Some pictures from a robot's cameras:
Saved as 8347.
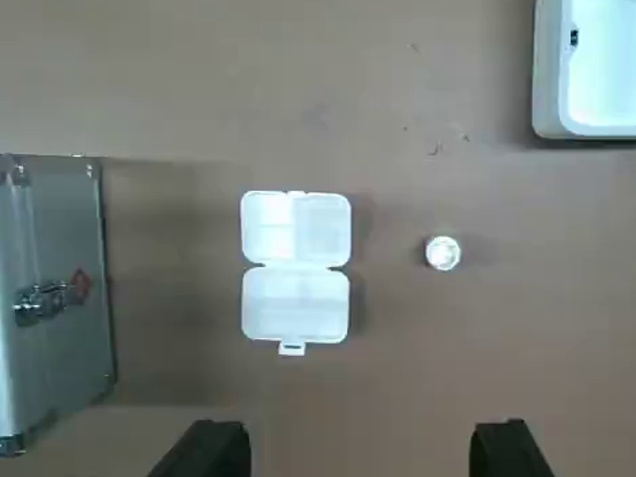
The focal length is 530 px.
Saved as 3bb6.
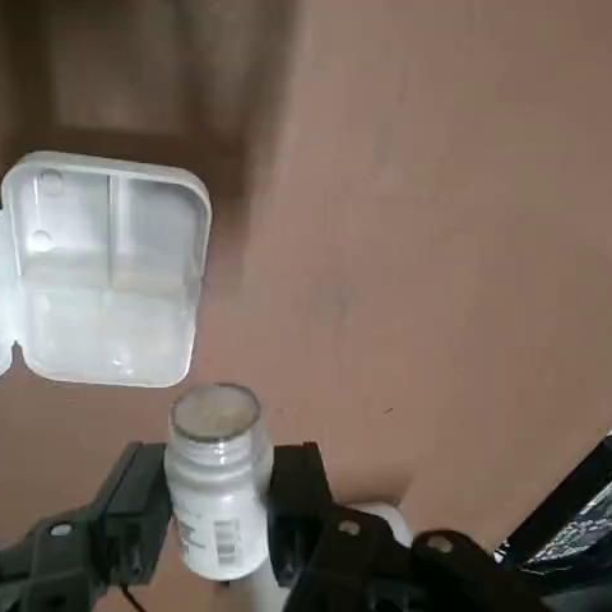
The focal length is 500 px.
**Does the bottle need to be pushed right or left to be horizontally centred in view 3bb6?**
Right.

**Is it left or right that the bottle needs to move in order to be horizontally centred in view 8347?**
Left.

